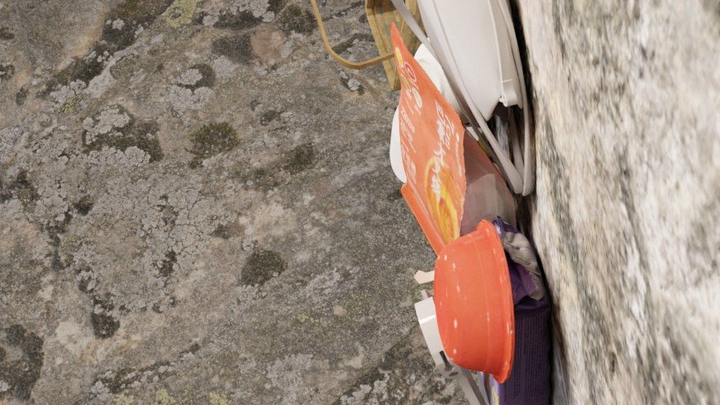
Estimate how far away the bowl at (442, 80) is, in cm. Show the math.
Endpoints: (416, 49), (465, 115)
Real size ≈ 8.9 cm
Apparent size = sqrt((465 - 416)^2 + (115 - 49)^2) = 82 px
Focal length ≈ 750 px
Depth = focal length * real size / apparent size = 750 * 8.9 / 82 = 81.4 cm
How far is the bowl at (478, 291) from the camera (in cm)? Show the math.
Endpoints: (483, 220), (498, 382)
Real size ≈ 13.2 cm
Apparent size = sqrt((498 - 483)^2 + (382 - 220)^2) = 163 px
Depth = focal length * real size / apparent size = 750 * 13.2 / 163 = 60.7 cm
